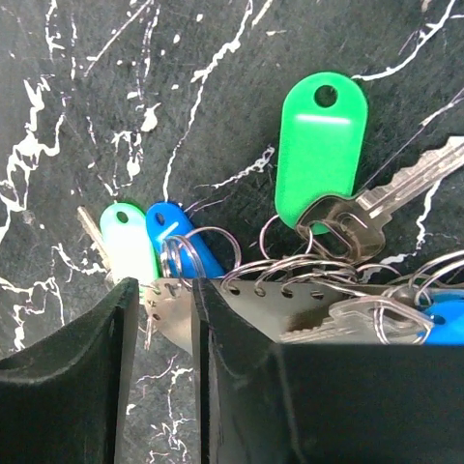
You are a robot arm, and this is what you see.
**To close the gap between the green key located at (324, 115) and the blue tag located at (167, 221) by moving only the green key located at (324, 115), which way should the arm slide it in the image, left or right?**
left

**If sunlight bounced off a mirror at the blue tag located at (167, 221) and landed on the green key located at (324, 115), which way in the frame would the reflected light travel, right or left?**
right

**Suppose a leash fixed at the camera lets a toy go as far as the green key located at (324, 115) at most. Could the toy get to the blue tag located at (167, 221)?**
no

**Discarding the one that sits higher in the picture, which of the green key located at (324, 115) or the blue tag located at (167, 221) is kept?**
the blue tag

